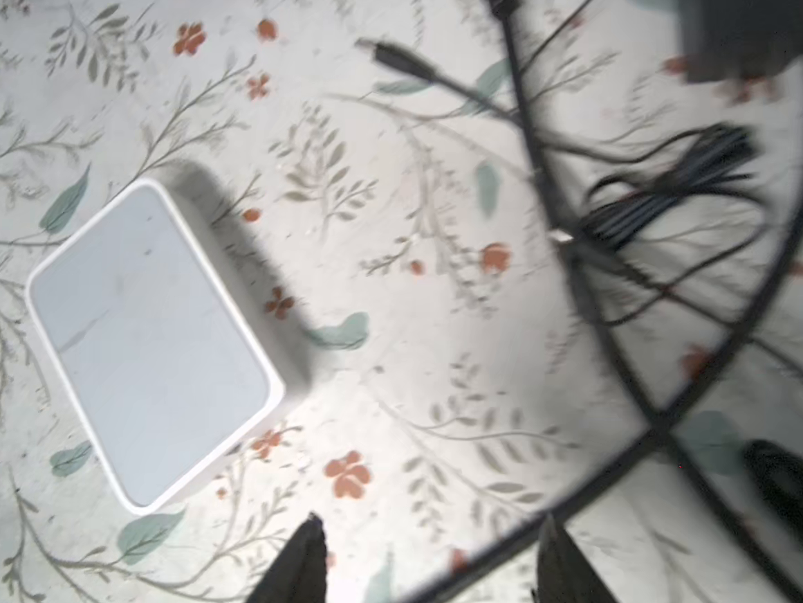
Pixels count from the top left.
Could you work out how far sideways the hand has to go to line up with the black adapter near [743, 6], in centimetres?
right: 11 cm
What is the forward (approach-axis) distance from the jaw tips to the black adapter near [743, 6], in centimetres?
11 cm
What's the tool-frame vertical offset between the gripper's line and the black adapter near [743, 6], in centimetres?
up: 9 cm
